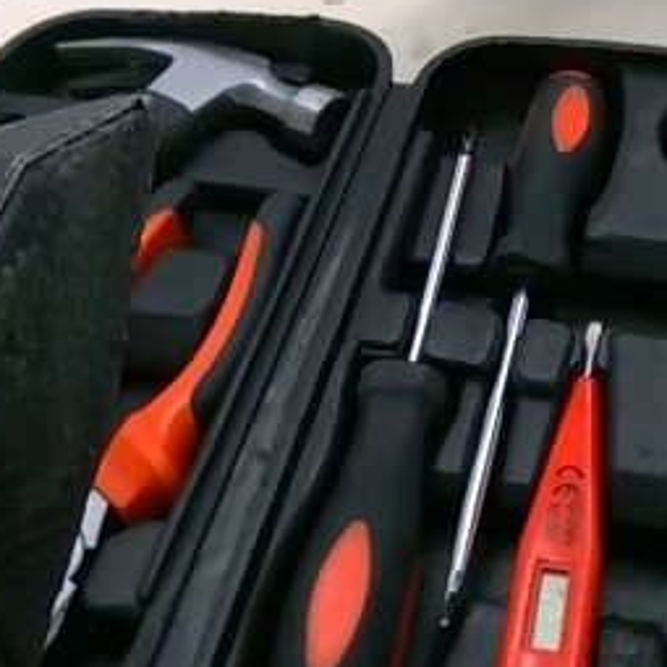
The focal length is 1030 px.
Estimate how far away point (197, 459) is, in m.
0.23
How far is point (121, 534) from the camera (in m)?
0.22
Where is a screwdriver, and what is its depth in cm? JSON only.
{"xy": [545, 665], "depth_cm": 19.4}
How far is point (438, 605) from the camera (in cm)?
21.6
